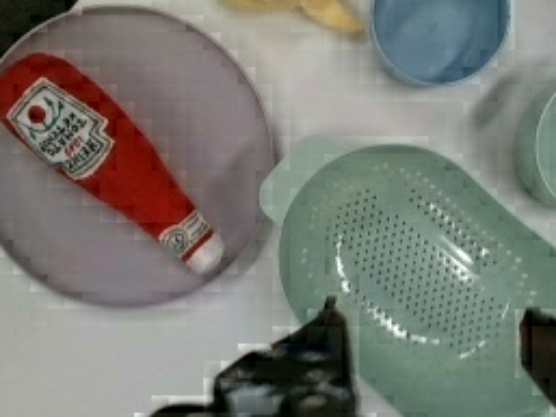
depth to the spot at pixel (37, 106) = 52.0 centimetres
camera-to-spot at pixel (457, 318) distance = 50.2 centimetres
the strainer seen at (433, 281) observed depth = 50.5 centimetres
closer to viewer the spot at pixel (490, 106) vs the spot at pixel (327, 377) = the spot at pixel (327, 377)
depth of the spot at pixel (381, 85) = 58.3 centimetres
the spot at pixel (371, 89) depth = 58.4 centimetres
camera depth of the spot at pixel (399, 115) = 58.2 centimetres
